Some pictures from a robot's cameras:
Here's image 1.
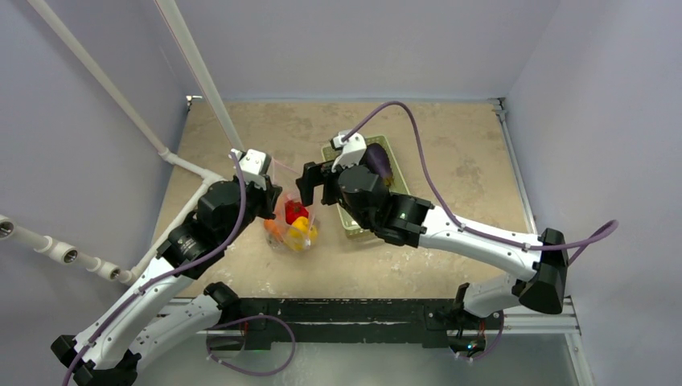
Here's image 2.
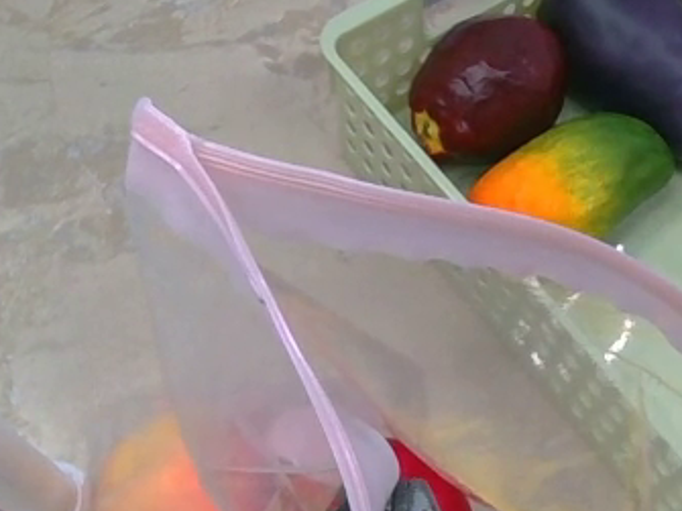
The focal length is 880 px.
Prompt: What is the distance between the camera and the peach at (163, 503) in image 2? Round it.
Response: The camera is 32 centimeters from the peach at (163, 503) in image 2.

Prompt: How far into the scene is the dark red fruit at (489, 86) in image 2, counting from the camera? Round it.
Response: Roughly 43 centimeters from the viewpoint.

